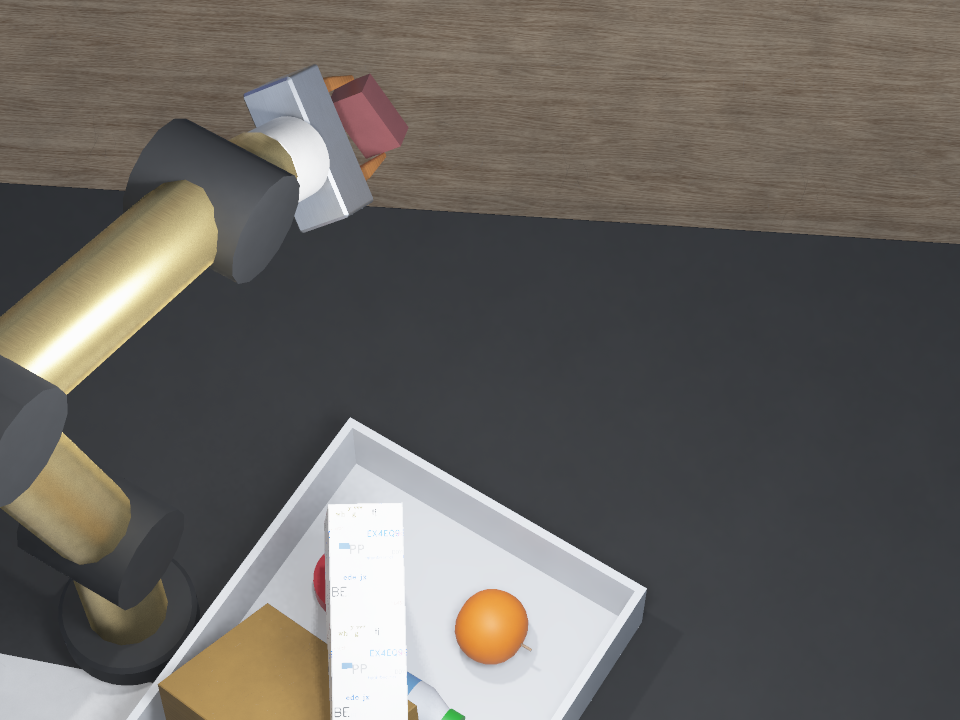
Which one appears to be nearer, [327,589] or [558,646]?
[327,589]

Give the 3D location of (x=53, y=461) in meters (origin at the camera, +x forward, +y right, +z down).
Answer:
(1.696, -0.297, 0.071)

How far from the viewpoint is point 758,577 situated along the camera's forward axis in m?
2.13

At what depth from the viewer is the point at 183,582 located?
208.9 cm

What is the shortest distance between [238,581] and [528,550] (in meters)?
0.25

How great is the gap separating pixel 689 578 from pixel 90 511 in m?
0.58

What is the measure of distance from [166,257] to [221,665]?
1.323ft

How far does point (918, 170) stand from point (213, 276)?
3.699 ft

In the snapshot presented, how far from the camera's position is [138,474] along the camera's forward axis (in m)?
2.18

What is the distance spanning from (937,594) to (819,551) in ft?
0.35

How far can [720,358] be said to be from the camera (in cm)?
223.2

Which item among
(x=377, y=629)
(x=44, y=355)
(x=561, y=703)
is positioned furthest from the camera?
(x=561, y=703)

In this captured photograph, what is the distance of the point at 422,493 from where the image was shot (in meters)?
2.14

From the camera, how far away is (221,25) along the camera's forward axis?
10.363 feet

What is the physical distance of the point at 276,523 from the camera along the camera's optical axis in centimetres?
207.2

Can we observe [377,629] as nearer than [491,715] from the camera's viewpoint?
Yes

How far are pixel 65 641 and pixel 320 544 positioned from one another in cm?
23.7

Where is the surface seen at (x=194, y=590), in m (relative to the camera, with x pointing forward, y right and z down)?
(2.090, -0.245, 0.198)

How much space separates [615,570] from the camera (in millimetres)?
2051

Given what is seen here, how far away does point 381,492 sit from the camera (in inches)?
85.21

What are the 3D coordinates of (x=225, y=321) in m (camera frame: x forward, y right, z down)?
(2.251, -0.235, -0.036)

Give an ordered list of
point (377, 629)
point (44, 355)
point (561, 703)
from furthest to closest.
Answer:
point (561, 703) → point (377, 629) → point (44, 355)

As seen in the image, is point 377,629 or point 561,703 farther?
point 561,703
